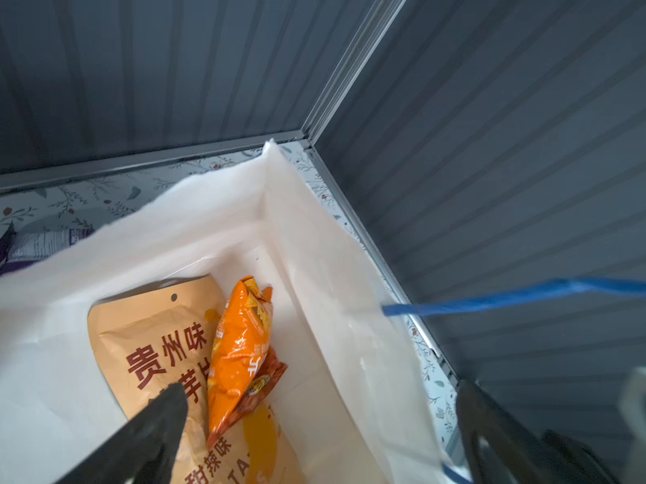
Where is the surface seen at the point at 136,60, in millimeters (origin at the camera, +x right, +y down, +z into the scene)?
(-246, -223, 356)

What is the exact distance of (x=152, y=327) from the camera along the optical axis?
0.241 meters

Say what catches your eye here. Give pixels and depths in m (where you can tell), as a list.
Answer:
- dark orange packet (241, 334): 0.257 m
- paper bag (311, 234)
- pale-orange pouch (155, 334): 0.241 m

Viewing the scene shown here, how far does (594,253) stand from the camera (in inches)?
17.04

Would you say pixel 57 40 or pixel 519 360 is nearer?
pixel 57 40

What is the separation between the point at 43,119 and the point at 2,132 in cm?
4.5

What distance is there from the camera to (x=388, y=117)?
59.7 cm

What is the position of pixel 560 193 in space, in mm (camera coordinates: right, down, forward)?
(381, -73, 438)

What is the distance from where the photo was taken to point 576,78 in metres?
0.386

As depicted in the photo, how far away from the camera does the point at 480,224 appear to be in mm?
536

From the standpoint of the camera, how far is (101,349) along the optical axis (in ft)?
0.710

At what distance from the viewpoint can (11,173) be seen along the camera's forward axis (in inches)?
14.55

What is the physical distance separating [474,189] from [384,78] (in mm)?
283

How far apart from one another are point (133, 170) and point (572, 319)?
2.616 feet

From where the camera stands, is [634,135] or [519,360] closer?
[634,135]

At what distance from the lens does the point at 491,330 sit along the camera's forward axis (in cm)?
59.3

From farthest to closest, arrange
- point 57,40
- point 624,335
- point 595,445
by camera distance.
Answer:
point 595,445, point 624,335, point 57,40

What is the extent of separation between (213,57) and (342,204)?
42.0 cm
